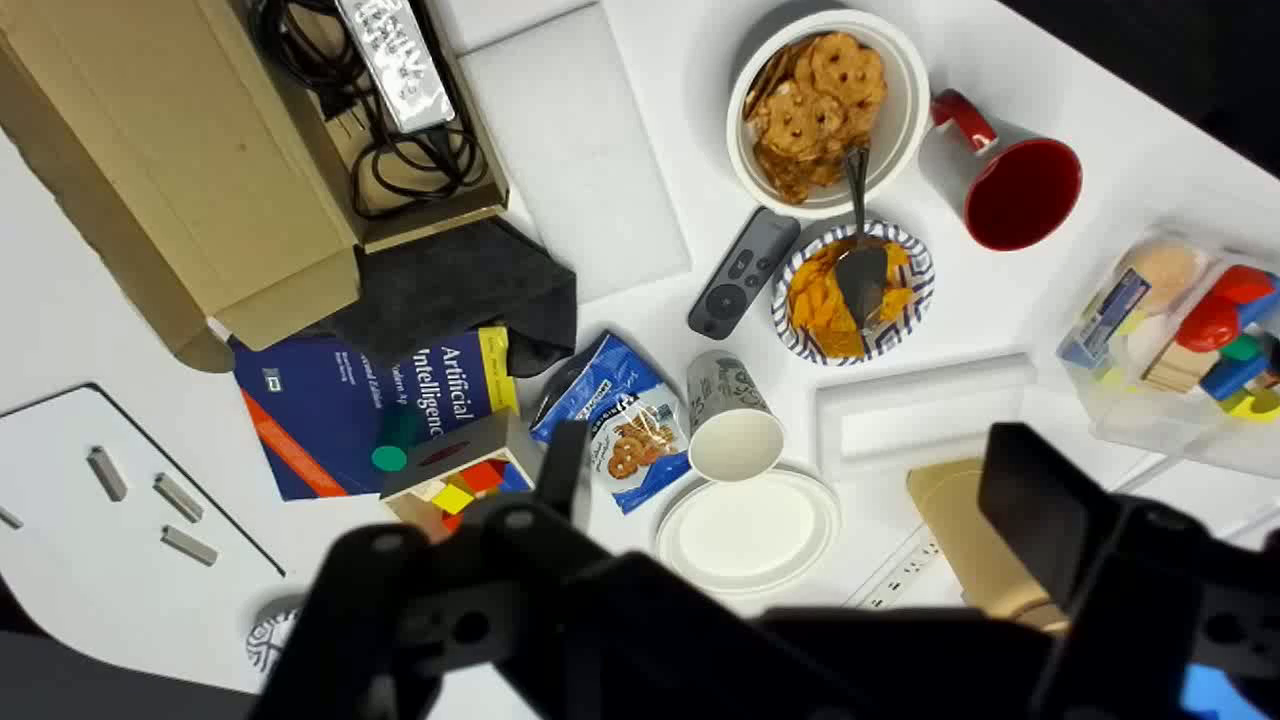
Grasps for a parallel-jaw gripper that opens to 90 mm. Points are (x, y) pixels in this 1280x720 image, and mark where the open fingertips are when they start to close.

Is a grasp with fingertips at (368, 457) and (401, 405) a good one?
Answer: Yes

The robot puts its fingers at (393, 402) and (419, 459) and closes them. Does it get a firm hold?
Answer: No

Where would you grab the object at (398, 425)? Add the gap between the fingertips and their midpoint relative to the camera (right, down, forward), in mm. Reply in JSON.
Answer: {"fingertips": [[360, 436], [426, 432]], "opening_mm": 56, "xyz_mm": [-225, 64, 657]}

